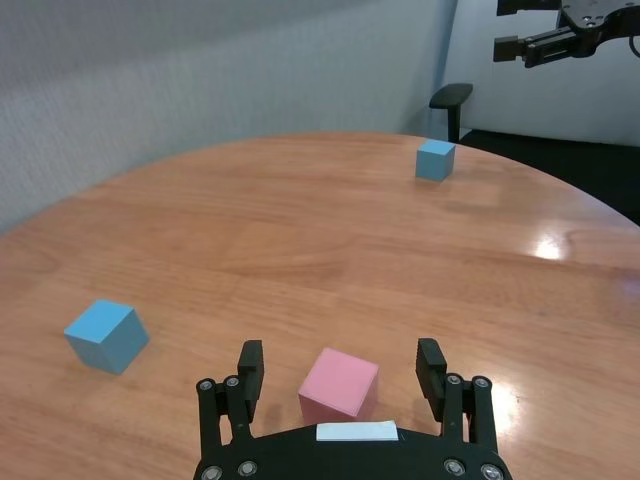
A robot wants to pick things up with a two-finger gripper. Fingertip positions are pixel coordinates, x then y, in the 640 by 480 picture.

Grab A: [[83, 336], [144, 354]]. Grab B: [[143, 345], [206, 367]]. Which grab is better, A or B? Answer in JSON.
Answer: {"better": "A", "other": "finger_hits_object"}

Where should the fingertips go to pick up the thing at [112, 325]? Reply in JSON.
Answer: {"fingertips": [[86, 385], [158, 319]]}

